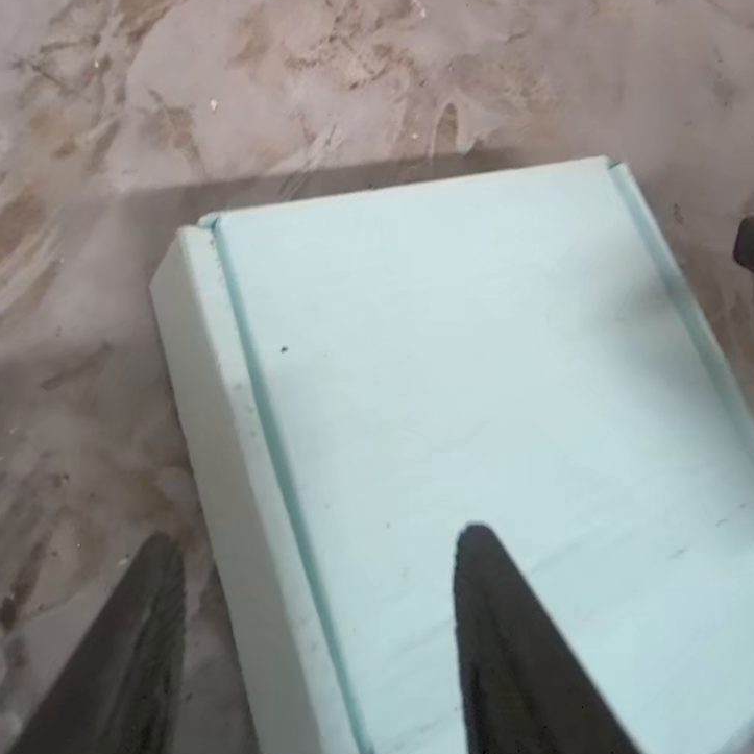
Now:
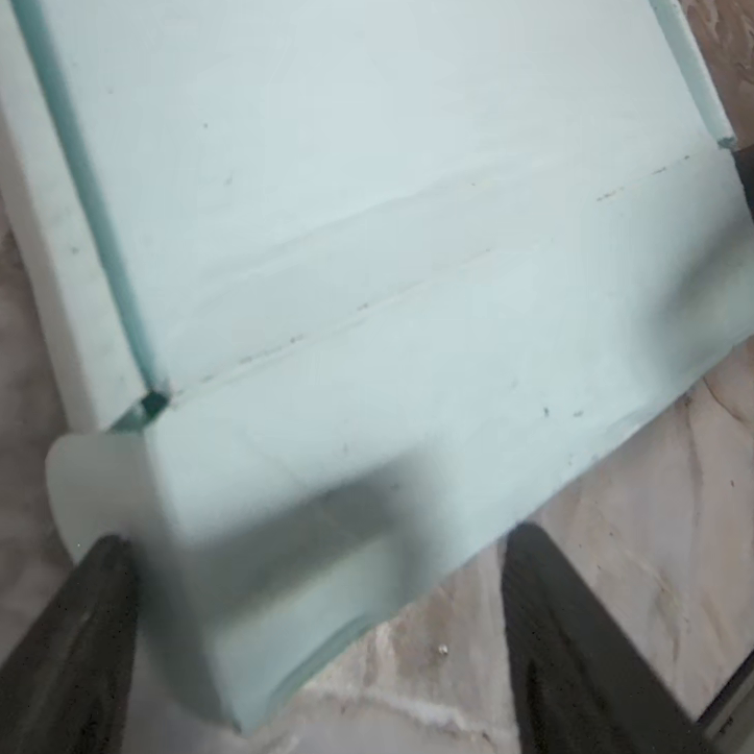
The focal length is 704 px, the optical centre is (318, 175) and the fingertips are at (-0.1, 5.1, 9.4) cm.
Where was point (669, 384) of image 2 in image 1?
[743, 726]
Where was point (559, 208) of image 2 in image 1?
[644, 570]
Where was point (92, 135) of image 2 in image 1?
[318, 546]
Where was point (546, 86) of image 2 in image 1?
[627, 454]
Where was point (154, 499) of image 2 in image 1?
out of view
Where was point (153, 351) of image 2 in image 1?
[363, 725]
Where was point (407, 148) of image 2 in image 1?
[527, 530]
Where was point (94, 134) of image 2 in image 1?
[319, 545]
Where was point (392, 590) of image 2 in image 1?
out of view
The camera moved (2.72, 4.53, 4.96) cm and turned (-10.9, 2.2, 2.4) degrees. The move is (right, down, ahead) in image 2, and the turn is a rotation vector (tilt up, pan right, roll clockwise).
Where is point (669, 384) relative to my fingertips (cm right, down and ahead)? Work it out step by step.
Match in image 1: (743, 726)
Lens distortion: small, but non-square pixels can throw off triangulation
Estimated depth ≈ 14.2 cm
Right of the camera ≈ 7.1 cm
Down from the camera ≈ 3.9 cm
From the fingertips = (right, down, depth) - fingertips = (7.1, 3.9, 14.2) - (-0.1, 5.1, 9.4) = (7.2, -1.2, 4.8) cm
Between the fingers? no
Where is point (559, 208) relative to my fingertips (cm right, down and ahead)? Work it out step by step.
Match in image 1: (644, 570)
Lens distortion: small, but non-square pixels can throw off triangulation
Estimated depth ≈ 13.8 cm
Right of the camera = (x - centre x) * depth / focal length = (559 - 318) * 13.8 / 704 = 4.7 cm
Down from the camera = (y - centre y) * depth / focal length = (208 - 175) * 13.8 / 704 = 0.6 cm
From the fingertips = (right, down, depth) - fingertips = (4.7, 0.6, 13.8) - (-0.1, 5.1, 9.4) = (4.8, -4.5, 4.4) cm
Between the fingers? no
